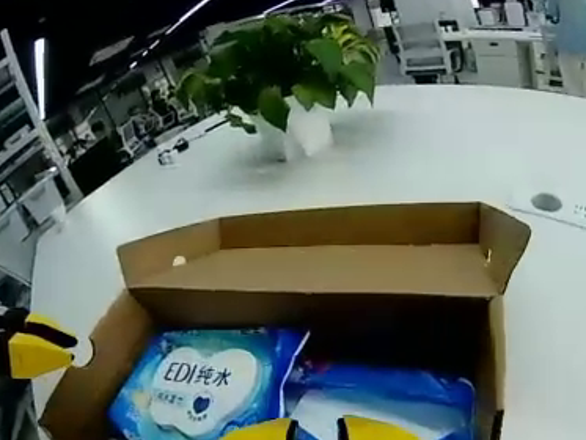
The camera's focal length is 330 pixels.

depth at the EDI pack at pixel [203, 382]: 21 cm
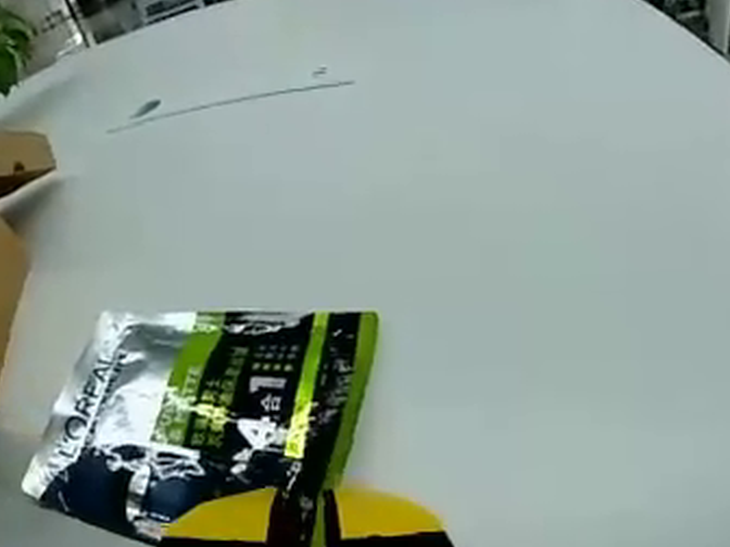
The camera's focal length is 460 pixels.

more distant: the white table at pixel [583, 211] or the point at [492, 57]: The point at [492, 57]
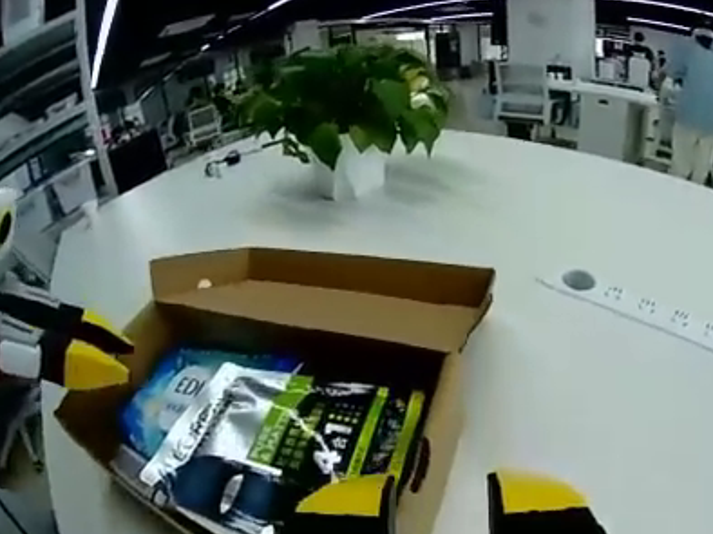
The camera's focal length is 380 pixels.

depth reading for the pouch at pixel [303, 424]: 21 cm
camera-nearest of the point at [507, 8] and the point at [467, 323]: The point at [467, 323]
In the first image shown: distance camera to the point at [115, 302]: 26 cm
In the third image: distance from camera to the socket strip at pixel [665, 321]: 30 cm
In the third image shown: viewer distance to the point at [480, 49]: 508 cm
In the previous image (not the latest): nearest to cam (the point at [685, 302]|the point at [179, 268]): The point at [685, 302]
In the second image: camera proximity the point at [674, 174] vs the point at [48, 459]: The point at [48, 459]
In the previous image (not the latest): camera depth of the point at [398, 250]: 24 cm
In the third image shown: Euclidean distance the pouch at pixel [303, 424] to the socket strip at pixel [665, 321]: 36 cm
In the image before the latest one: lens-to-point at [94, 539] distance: 15 cm
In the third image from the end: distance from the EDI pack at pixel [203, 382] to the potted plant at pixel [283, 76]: 47 cm
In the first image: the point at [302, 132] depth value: 61 cm
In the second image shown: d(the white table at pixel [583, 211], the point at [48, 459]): 32 cm
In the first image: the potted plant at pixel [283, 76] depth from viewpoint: 52 cm
